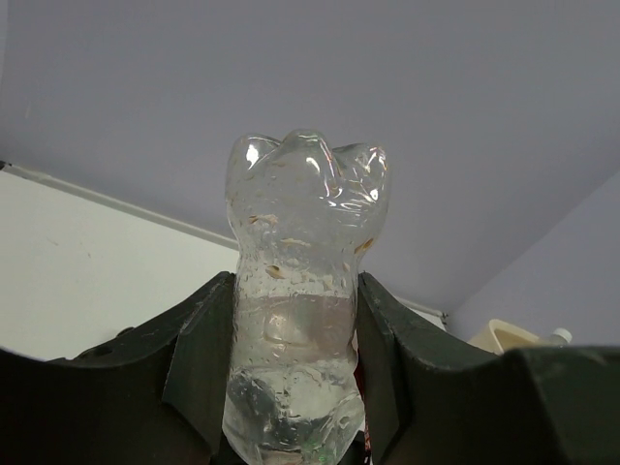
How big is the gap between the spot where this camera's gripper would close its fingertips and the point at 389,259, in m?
0.871

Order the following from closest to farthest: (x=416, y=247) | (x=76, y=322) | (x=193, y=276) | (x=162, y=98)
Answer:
(x=76, y=322) < (x=162, y=98) < (x=193, y=276) < (x=416, y=247)

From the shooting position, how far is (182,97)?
2.197 feet

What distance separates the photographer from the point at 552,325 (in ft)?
2.975

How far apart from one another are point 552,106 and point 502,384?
0.896m

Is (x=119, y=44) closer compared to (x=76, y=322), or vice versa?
(x=76, y=322)

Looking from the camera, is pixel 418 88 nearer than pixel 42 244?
No

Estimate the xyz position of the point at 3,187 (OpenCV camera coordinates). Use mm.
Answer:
(-533, -87, 645)

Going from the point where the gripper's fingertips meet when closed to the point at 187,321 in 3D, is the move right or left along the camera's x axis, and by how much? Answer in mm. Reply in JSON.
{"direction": "left", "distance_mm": 26}

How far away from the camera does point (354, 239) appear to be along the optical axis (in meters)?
0.127

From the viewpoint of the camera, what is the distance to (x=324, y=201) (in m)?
0.124

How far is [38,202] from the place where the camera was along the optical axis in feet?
2.163

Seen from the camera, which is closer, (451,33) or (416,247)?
(451,33)

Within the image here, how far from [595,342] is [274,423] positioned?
95.3 cm

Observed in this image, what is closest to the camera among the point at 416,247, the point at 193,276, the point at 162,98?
the point at 162,98

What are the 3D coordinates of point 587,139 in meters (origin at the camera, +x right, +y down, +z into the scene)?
(0.600, -0.214, 0.818)

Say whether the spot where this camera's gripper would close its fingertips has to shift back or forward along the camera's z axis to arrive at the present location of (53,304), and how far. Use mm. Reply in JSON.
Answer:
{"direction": "forward", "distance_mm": 394}

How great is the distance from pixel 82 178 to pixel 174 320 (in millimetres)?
791

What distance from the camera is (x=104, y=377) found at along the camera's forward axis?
1.91 inches

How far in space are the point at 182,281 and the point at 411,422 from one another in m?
0.691

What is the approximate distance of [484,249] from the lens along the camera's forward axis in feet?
3.320

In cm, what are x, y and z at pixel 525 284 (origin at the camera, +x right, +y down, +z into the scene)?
(56.5, 12.3, 99.8)

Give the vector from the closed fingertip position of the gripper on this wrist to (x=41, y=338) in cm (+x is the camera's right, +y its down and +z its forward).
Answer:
(-35.8, 11.8, 35.2)

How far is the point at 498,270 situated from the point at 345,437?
42.48 inches

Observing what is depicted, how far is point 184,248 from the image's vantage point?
77.0 centimetres

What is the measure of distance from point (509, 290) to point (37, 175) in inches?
44.97

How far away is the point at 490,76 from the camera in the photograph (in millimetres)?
701
